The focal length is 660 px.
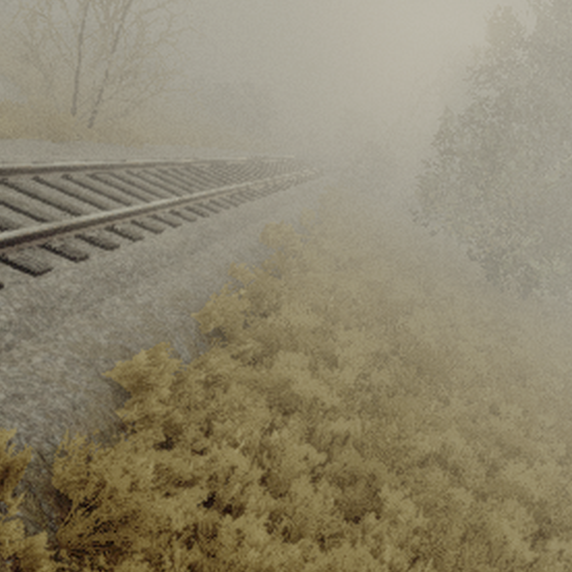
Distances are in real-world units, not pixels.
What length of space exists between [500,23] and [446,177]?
23.1 feet

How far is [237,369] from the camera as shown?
26.2 ft

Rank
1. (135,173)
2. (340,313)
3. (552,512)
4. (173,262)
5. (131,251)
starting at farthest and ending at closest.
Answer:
(135,173) → (340,313) → (173,262) → (131,251) → (552,512)

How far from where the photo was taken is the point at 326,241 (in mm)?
19405

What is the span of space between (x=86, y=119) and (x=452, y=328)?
12429mm

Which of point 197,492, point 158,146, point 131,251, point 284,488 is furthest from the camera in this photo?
point 158,146

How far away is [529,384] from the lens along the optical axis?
1288 centimetres

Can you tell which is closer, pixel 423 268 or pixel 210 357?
pixel 210 357

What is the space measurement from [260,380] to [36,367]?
106 inches

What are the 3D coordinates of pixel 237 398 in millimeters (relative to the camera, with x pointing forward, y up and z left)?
(7172, -1221, 479)

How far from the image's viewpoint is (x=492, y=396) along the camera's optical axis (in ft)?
39.0

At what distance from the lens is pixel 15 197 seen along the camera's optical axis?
34.6 ft

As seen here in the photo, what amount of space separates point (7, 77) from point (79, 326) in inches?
885

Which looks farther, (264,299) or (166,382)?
(264,299)

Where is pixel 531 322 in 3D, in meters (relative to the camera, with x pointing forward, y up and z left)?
(22.38, -1.23, -8.67)

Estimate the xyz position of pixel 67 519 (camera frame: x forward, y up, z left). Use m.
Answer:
(4.74, -1.62, 1.46)

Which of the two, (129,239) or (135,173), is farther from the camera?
(135,173)

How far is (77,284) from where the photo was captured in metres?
8.30

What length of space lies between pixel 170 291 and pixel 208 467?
412 cm

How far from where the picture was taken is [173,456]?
5934 mm

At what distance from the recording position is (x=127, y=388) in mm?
6675

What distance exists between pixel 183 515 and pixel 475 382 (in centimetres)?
848

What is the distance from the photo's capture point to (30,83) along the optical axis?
25.1 m
